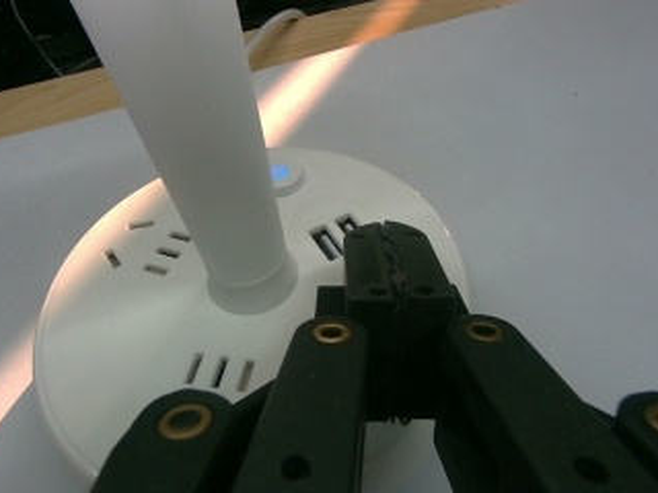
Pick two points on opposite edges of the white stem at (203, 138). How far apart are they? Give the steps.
True size ≈ 2.2 cm
Edge pixels: (152, 163), (258, 113)
Size in pixels = √((258 − 152)² + (163 − 113)²) = 117 px
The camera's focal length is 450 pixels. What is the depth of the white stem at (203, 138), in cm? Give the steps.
Distance = focal length × true size ÷ size in pixels = 450 × 2.2 ÷ 117 = 8.5 cm
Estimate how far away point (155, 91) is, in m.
0.07
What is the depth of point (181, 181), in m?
0.09
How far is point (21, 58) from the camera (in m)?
1.30
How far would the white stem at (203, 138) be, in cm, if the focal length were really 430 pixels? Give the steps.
Distance = focal length × true size ÷ size in pixels = 430 × 2.2 ÷ 117 = 8.1 cm
